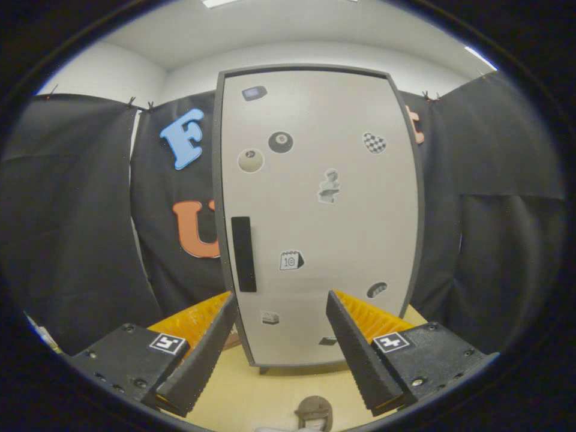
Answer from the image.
Operator: Let me check the distance from the shoe cabinet at x=315, y=210 to pixel x=283, y=261.
Robot: About 4.5 inches.
Operator: Let me check the distance from the black vertical handle at x=243, y=254 to pixel x=187, y=185.
Robot: About 29.5 inches.
Operator: Let me check the distance from pixel x=236, y=227 to pixel x=339, y=188.
Robot: About 7.3 inches.
Operator: Let me check the distance from pixel x=317, y=321 to pixel x=117, y=221.
Robot: About 40.6 inches.
Operator: Tell me how far into the scene the shoe cabinet at x=315, y=210 sits, measured from the camera.
Robot: About 12.6 inches.
Operator: i need the depth for pixel x=152, y=116
Robot: About 34.1 inches.
Operator: How far away from the viewer does the black vertical handle at x=243, y=254 sit?
Robot: About 12.7 inches.
Operator: Estimate depth: pixel x=317, y=321.
Robot: About 13.9 inches.
